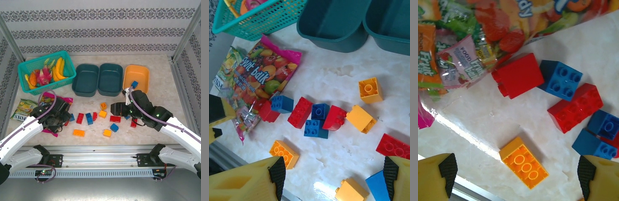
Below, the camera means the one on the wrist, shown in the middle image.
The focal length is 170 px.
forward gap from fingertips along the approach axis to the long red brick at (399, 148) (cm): 12.4
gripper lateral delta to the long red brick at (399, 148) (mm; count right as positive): +100
